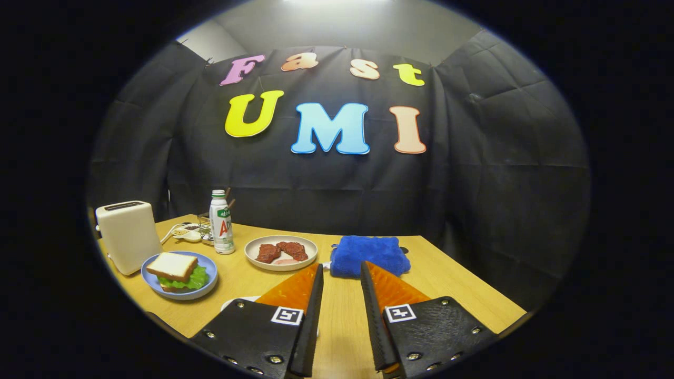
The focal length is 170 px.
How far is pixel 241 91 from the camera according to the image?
662 mm

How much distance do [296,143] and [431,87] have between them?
2.713 feet

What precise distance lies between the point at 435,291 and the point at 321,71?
1131mm

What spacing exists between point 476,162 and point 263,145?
37.37 inches

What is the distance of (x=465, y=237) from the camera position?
2.042 feet

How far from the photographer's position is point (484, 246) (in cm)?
50.4

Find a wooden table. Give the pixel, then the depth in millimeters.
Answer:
(453,289), 260 millimeters

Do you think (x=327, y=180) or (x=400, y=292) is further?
(x=327, y=180)

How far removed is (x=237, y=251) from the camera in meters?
0.422

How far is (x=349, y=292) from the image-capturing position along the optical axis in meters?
0.299

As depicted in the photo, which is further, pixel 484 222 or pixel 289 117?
pixel 289 117

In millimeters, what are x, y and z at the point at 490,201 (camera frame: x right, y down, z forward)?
(593, 23, 499)

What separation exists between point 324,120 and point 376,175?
372mm

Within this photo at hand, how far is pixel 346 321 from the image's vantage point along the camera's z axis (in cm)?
20.7

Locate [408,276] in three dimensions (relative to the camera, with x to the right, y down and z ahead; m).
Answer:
(0.159, 0.221, 0.350)

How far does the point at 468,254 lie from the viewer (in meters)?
0.590

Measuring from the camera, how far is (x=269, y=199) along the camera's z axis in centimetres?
71.7

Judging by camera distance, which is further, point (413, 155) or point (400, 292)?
point (413, 155)
